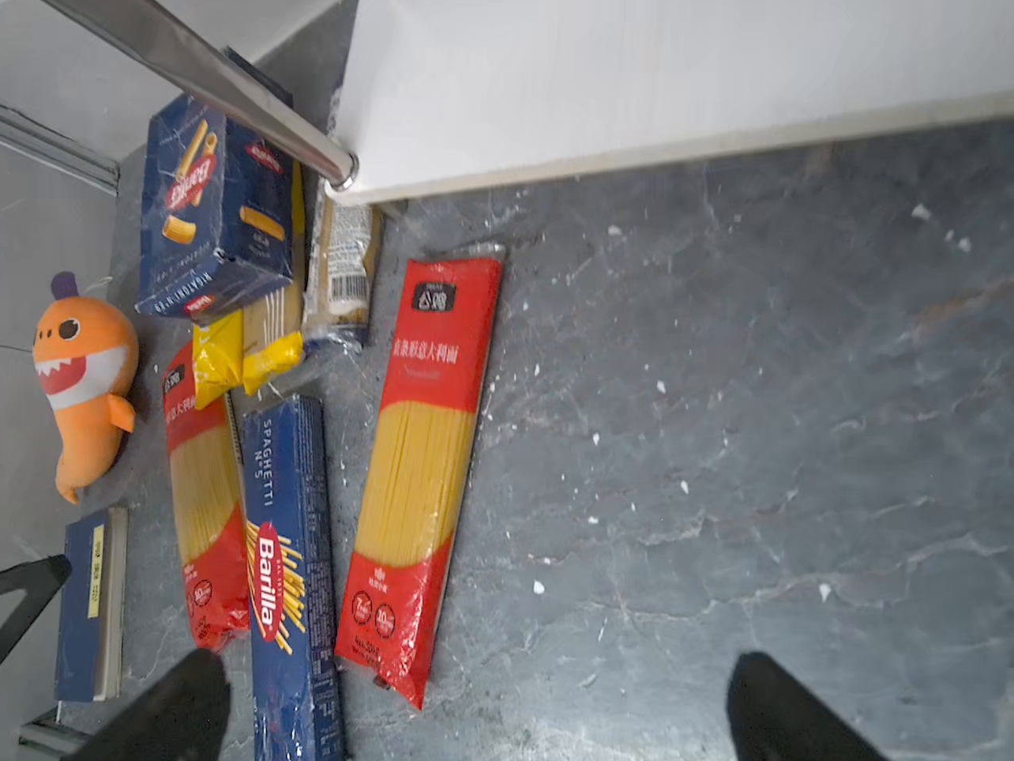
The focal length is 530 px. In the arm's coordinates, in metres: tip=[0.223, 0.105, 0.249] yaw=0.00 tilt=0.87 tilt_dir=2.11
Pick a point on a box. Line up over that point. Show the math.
Box: pixel (221, 200)
Spot straight below the gripper: (701, 562)
Gap right in the image ≈ -0.324 m
Gap up in the image ≈ 0.257 m
Image right, in the arm's axes = (cos(yaw), sin(yaw)) = (cos(0.00), sin(0.00)) = (1.000, 0.000)
Image up, in the arm's axes = (-sin(yaw), cos(yaw)) = (0.000, 1.000)
Move = gap right · image right + gap up · image up = -0.324 · (1.000, 0.000) + 0.257 · (0.000, 1.000) = (-0.324, 0.257) m
Goal = tip + move = (0.223, 0.105) + (-0.324, 0.257) = (-0.101, 0.362) m
Distance to move = √((-0.324)² + 0.257²) = 0.414 m
Lined up to begin with (within 0.02 m)? 0.414 ≥ 0.02, so no
